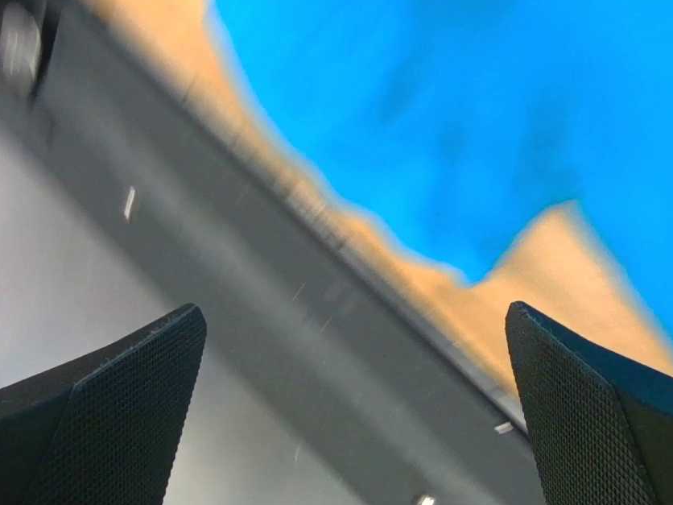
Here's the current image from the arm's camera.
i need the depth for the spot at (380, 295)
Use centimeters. Approx. 25 centimeters.
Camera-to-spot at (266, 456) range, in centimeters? Approx. 35 centimeters.
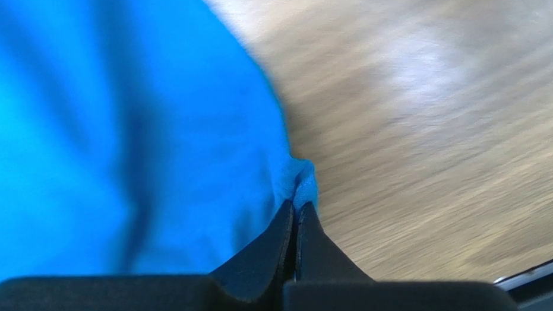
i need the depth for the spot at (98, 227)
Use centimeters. Approx. 17 centimeters.
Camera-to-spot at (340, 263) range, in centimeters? Approx. 8 centimeters.
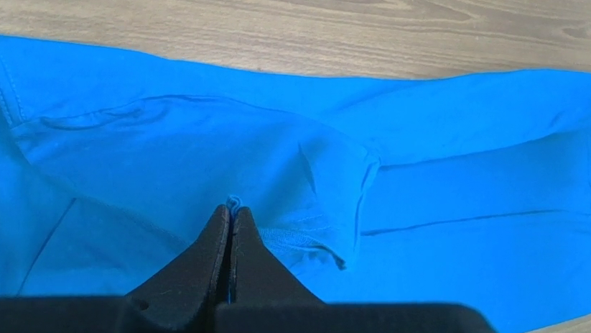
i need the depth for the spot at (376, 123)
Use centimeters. Approx. 38 centimeters.
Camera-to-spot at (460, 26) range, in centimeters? Approx. 44 centimeters.
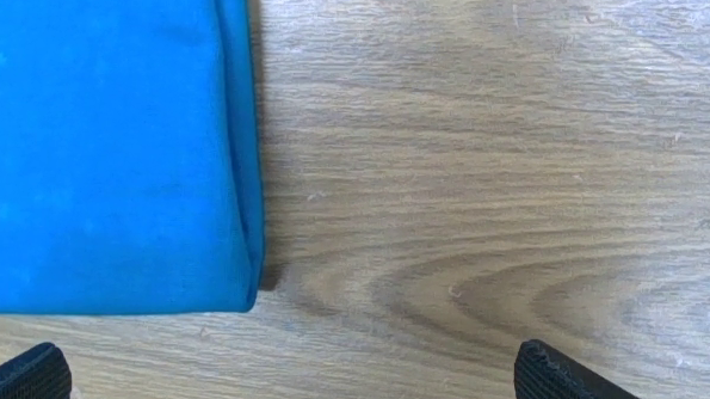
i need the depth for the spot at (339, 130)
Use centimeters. Approx. 20 centimeters.
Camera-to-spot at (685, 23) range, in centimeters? Approx. 18 centimeters.
